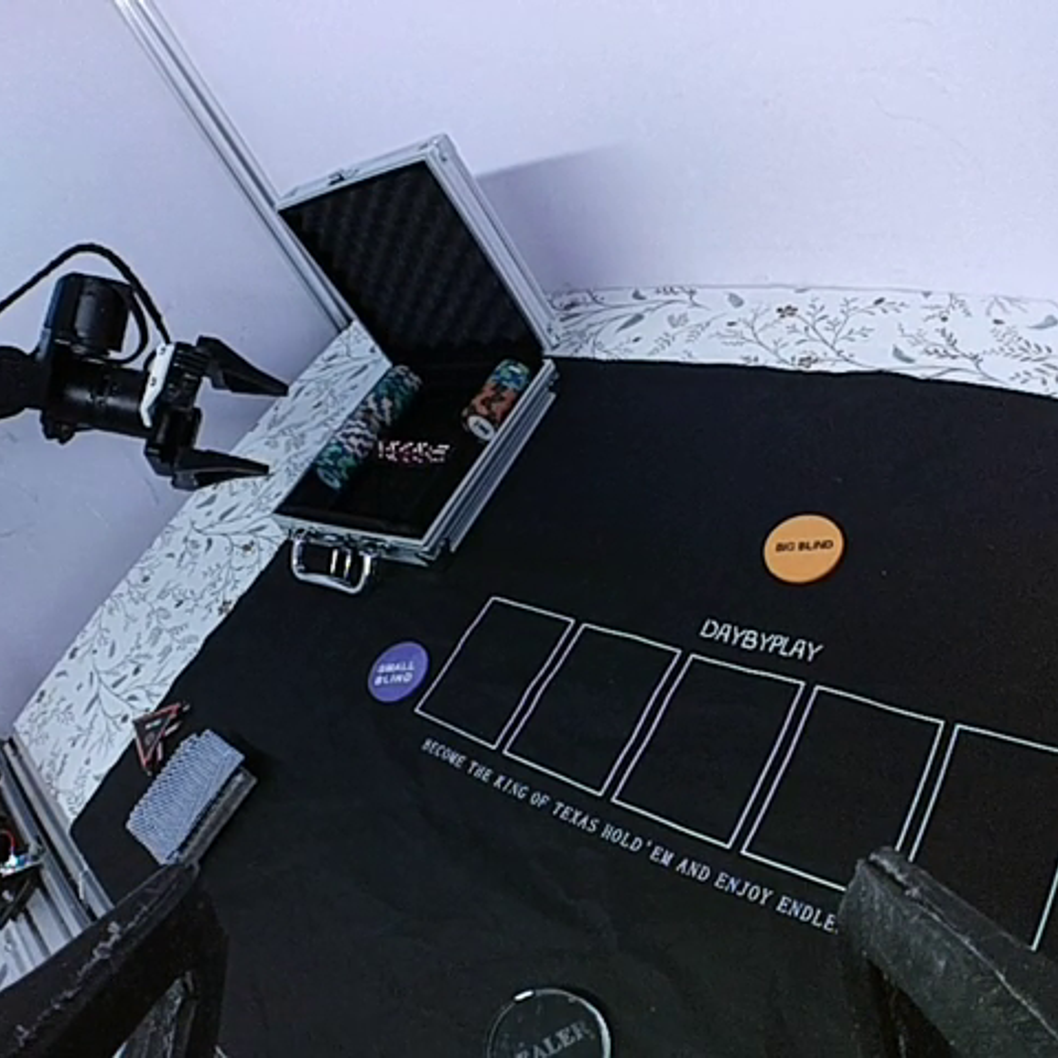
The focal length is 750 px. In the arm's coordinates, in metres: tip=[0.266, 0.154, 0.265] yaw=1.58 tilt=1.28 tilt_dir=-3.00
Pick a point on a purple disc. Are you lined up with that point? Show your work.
Purple disc: at (397, 673)
Where the gripper would land if lowered straight down: (776, 1045)
Gap right in the picture ≈ -0.205 m
Gap up in the picture ≈ 0.264 m
Picture right, in the arm's axes = (cos(yaw), sin(yaw)) = (cos(1.58), sin(1.58)) = (-0.009, 1.000)
Picture up, in the arm's axes = (-sin(yaw), cos(yaw)) = (-1.000, -0.009)
Move = gap right × picture right + gap up × picture up = -0.205 × (-0.009, 1.000) + 0.264 × (-1.000, -0.009) = (-0.262, -0.207) m
Goal = tip + move = (0.266, 0.154) + (-0.262, -0.207) = (0.004, -0.053) m
Length of the move = √((-0.262)² + (-0.207)²) = 0.334 m
Lined up (within 0.02 m)? 0.334 ≥ 0.02, so no
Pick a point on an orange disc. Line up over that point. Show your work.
Orange disc: at (805, 549)
Where the gripper would land if lowered straight down: (776, 1045)
Gap right in the picture ≈ 0.071 m
Gap up in the picture ≈ 0.262 m
Picture right, in the arm's axes = (cos(yaw), sin(yaw)) = (cos(1.58), sin(1.58)) = (-0.009, 1.000)
Picture up, in the arm's axes = (-sin(yaw), cos(yaw)) = (-1.000, -0.009)
Move = gap right × picture right + gap up × picture up = 0.071 × (-0.009, 1.000) + 0.262 × (-1.000, -0.009) = (-0.263, 0.069) m
Goal = tip + move = (0.266, 0.154) + (-0.263, 0.069) = (0.003, 0.223) m
Length of the move = √((-0.263)² + 0.069²) = 0.272 m
Lined up before moving (within 0.02 m)? 0.272 ≥ 0.02, so no
